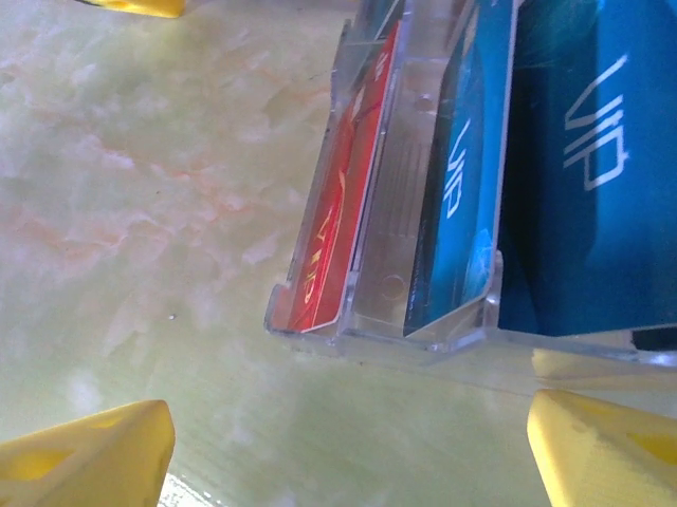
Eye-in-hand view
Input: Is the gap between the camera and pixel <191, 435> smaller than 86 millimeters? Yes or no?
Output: no
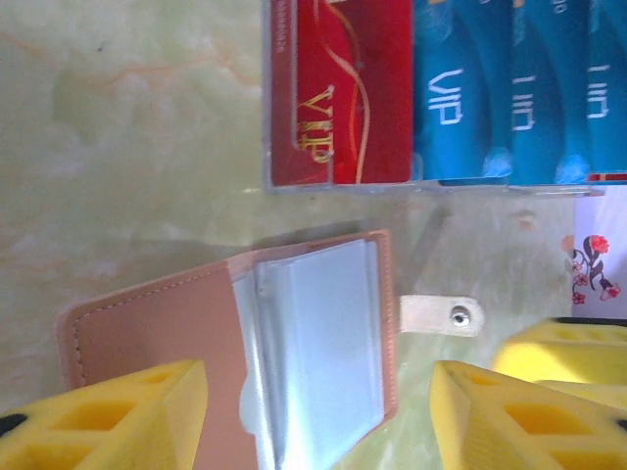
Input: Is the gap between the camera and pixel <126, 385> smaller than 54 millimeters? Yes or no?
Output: no
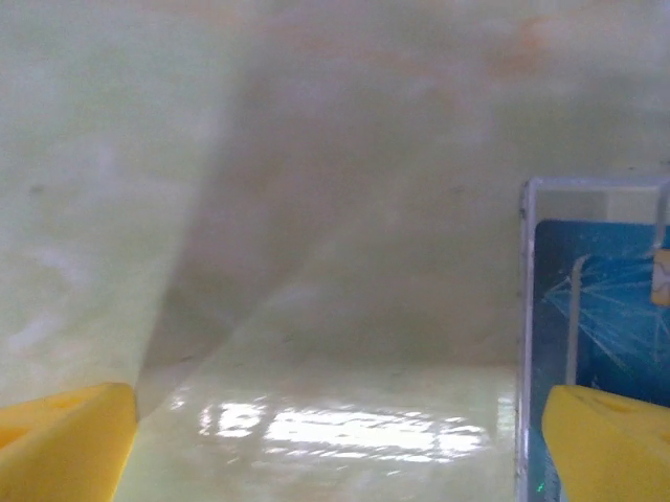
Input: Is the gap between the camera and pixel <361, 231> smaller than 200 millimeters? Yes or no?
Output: yes
